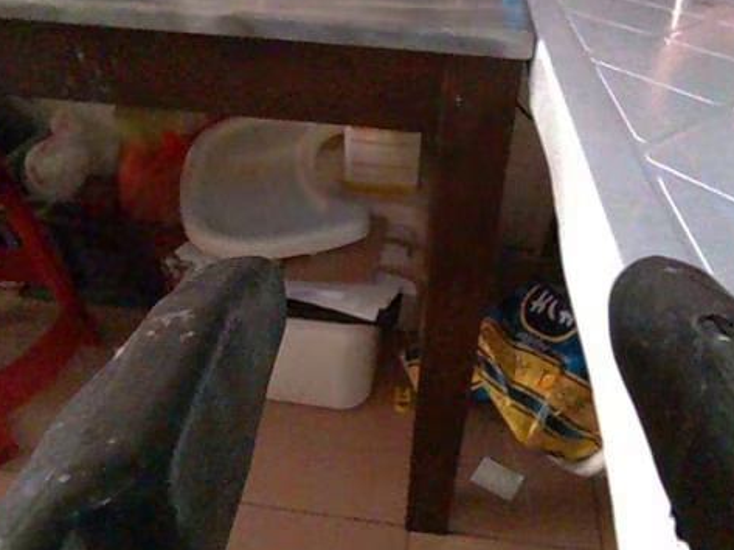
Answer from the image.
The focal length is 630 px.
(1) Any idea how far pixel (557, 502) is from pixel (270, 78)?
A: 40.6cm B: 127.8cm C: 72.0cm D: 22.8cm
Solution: C: 72.0cm
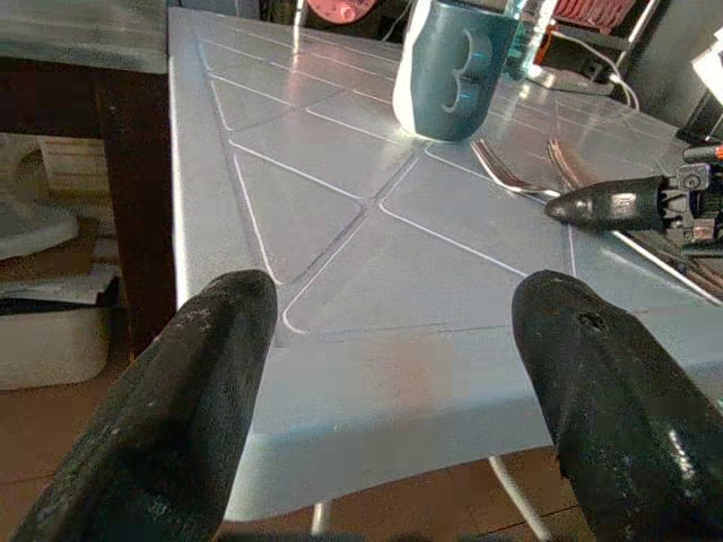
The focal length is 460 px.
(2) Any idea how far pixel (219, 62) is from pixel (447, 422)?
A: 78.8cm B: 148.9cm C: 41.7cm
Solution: C: 41.7cm
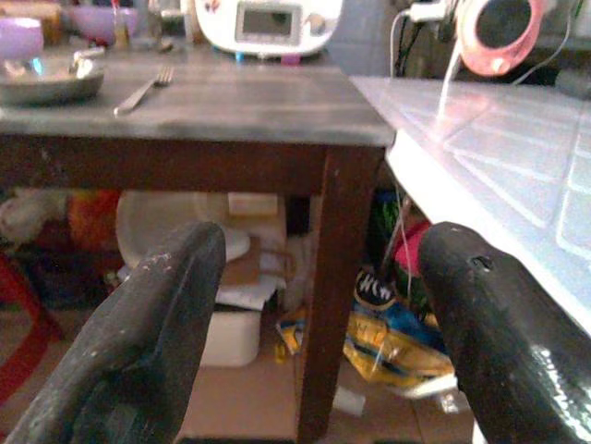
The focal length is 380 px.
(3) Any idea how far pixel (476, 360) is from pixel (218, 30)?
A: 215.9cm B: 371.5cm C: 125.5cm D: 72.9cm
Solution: D: 72.9cm
